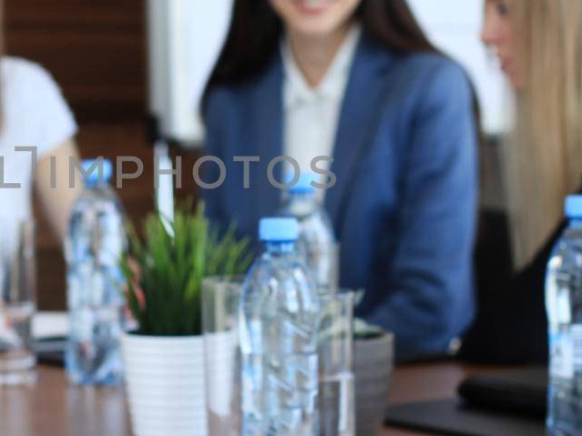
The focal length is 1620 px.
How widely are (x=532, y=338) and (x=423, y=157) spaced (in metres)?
0.83

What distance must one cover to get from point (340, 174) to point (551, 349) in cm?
142

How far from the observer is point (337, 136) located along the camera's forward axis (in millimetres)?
3165

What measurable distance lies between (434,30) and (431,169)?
104cm

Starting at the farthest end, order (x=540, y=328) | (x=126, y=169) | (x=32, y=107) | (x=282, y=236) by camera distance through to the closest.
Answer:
1. (x=126, y=169)
2. (x=32, y=107)
3. (x=540, y=328)
4. (x=282, y=236)

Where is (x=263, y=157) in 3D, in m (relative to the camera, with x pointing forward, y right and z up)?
(3.35, -0.06, 0.13)

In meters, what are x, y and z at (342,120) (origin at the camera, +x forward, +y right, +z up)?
(3.17, 0.10, 0.19)

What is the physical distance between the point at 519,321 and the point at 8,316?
28.1 inches

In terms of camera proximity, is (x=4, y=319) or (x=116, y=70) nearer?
(x=4, y=319)

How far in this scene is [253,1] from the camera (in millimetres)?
3390

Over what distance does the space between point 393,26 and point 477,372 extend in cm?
116

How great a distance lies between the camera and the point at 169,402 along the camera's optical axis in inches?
71.0

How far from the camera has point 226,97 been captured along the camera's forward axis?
3412mm

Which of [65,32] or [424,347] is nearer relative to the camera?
[424,347]

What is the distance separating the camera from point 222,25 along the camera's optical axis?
388 centimetres

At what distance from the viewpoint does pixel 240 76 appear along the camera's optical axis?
3.42m

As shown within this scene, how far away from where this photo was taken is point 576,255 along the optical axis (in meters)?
1.83

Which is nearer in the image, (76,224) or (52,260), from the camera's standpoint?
(76,224)

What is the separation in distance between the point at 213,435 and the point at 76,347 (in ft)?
1.92

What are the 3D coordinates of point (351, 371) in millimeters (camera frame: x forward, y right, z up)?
(1543, 56, -144)

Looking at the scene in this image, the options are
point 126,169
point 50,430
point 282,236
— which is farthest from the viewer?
point 126,169

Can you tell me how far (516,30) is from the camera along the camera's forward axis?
2756mm

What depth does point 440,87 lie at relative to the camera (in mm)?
3106
